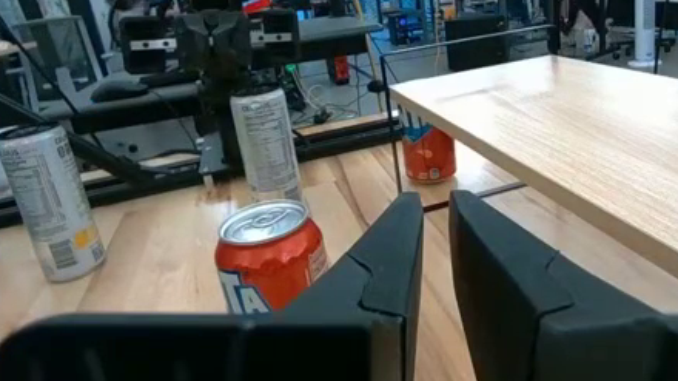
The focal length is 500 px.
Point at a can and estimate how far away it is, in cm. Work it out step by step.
Pixel: (34, 145)
Endpoints: (27, 127), (77, 277)
Apparent span = √((77 − 27)² + (277 − 127)²) = 158 px
Actual span ≈ 15.7 cm
Distance = focal length × actual span ÷ apparent span = 500 × 15.7 ÷ 158 = 49.7 cm
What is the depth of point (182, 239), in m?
0.56
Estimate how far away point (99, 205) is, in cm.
69.5
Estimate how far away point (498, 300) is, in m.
0.08
